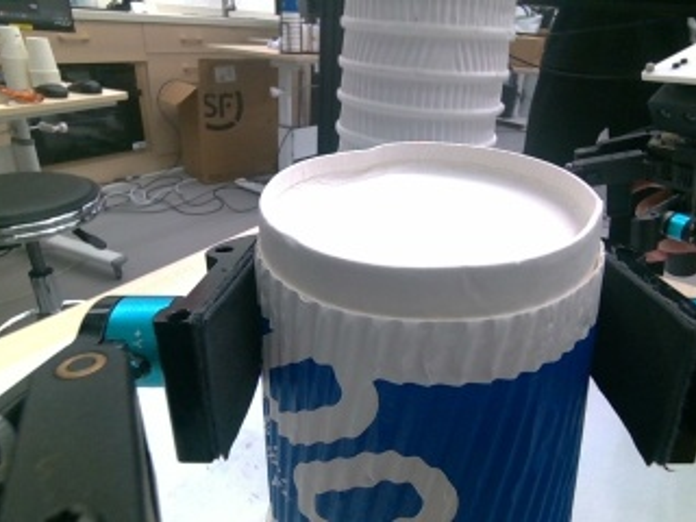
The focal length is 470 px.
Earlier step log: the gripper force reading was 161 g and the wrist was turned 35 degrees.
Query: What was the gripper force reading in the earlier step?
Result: The gripper force reading was 161 g.
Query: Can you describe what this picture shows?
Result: A ribbed blue and white paper cup, upside down, sits between two black gripper jaws, with a tall stack of white cups behind it and a room with a stool, a cardboard box and cables in the background.
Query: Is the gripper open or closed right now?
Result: Open, with its jaws apart around a cup
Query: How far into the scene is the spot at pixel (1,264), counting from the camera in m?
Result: Approx. 1.80 m.
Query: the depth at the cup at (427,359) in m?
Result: Approx. 0.07 m.
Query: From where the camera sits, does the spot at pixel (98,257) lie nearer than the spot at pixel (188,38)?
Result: Yes.
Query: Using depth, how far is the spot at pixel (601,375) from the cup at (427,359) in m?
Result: Approx. 0.05 m.
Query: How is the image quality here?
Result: The picture is bright but a little soft and grainy, with some washed-out white areas.
